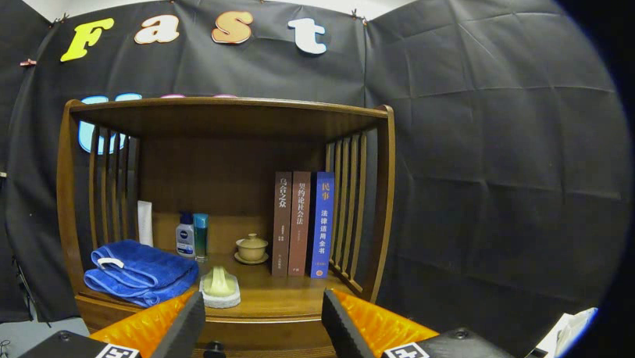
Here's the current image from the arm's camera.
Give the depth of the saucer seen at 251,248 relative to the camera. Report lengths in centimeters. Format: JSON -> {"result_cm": 56.7}
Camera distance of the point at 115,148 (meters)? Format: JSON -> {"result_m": 0.434}
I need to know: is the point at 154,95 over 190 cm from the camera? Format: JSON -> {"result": false}
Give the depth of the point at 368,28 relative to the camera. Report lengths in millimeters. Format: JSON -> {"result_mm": 1285}
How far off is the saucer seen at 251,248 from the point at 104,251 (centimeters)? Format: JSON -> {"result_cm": 33.4}
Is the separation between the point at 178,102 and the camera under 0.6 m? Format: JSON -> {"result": true}
